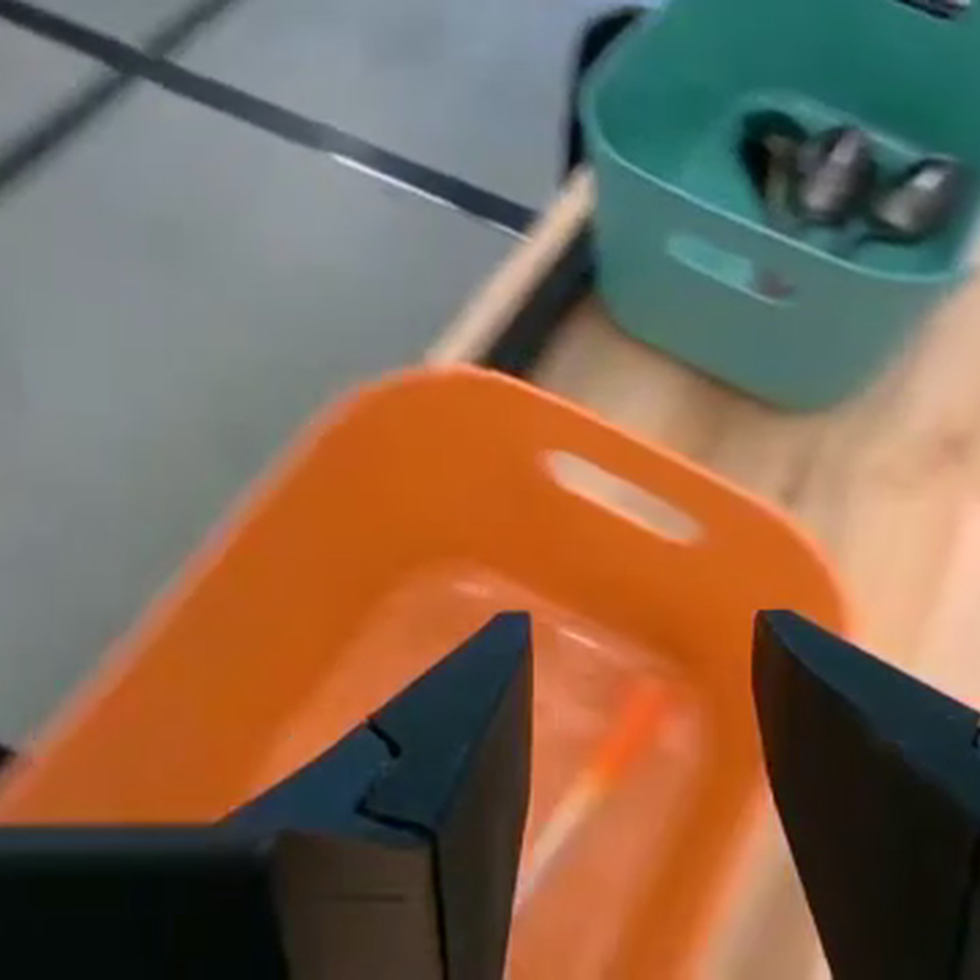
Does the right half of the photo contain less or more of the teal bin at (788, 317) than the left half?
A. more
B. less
A.
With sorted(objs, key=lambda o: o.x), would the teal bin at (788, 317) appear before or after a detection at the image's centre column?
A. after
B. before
A.
